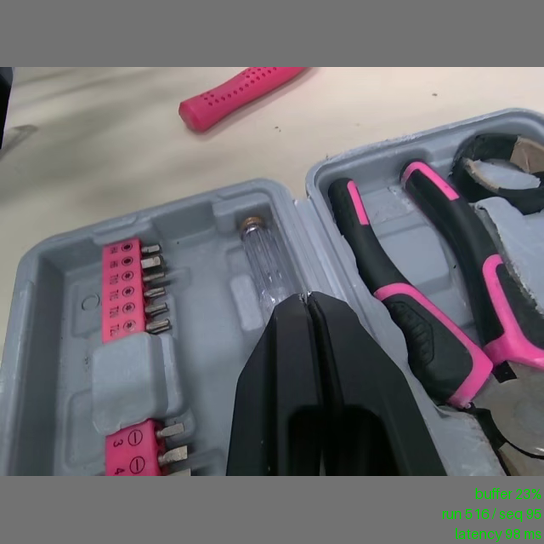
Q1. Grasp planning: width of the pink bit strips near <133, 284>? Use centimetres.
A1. roughly 1.7 centimeters

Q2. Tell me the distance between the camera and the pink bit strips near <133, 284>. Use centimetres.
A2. roughly 13.4 centimeters

